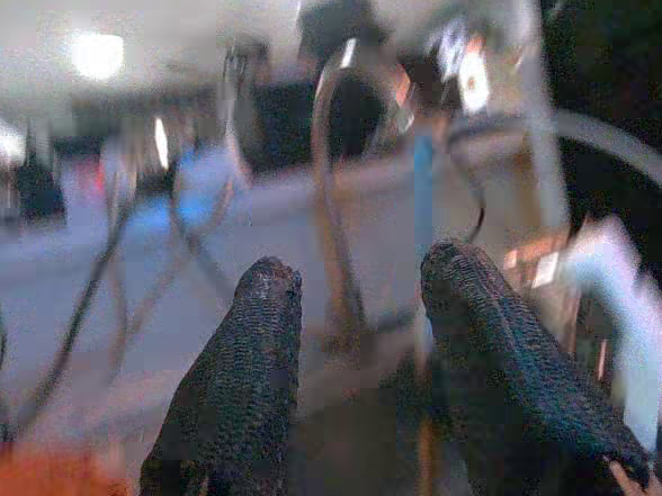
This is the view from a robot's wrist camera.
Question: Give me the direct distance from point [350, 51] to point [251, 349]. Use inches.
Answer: Approximately 14.9 inches.

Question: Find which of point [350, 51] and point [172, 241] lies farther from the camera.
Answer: Point [172, 241].

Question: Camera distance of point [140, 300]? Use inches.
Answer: Maybe 19.2 inches.

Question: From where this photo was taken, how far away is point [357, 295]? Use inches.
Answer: It's 21.9 inches away.

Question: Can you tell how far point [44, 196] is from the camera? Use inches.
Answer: Depth: 19.4 inches.

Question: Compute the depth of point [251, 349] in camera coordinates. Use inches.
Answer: Close to 2.7 inches.

